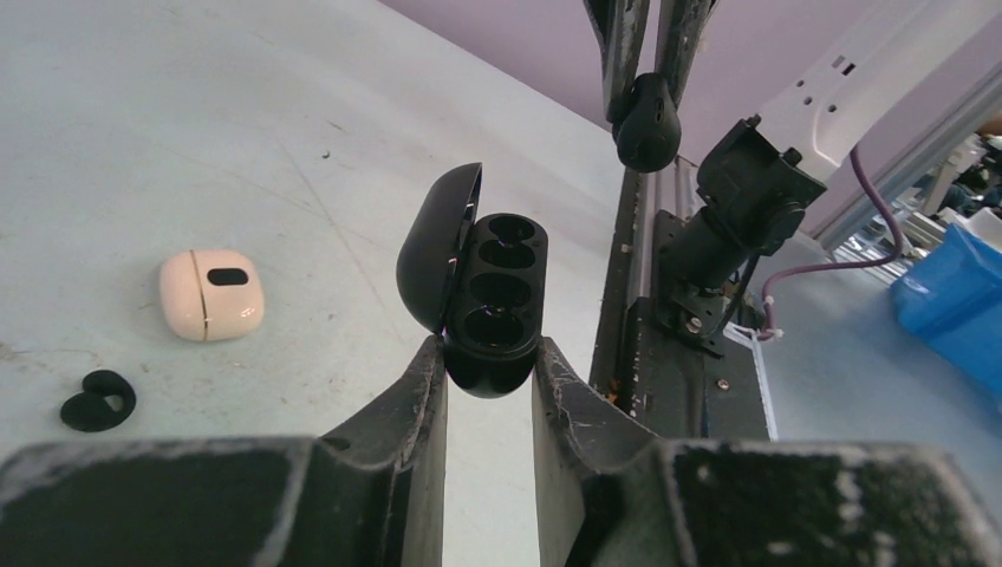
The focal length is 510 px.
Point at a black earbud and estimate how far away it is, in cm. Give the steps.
Location: (89, 414)
Endpoints: (82, 391), (120, 422)
Apparent size = sqrt((120 - 82)**2 + (422 - 391)**2) = 49 px
Real size ~ 1.9 cm
Depth = focal length * real size / apparent size = 510 * 1.9 / 49 = 19.8 cm
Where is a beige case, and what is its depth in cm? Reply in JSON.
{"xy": [210, 284], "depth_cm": 25.0}
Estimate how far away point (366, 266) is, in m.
0.337
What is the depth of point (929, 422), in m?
0.511
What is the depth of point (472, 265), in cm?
13.3
